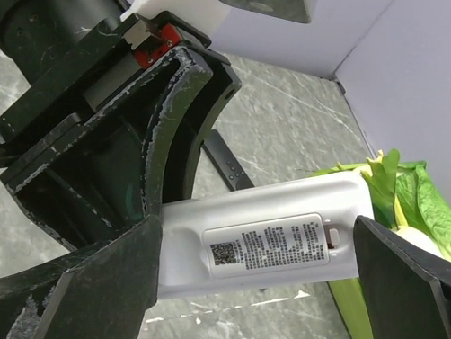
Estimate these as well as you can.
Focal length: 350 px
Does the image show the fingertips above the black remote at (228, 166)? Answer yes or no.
no
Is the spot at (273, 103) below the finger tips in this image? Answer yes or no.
no
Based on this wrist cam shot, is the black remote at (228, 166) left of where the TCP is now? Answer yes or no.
yes
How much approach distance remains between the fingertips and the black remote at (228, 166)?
0.296m
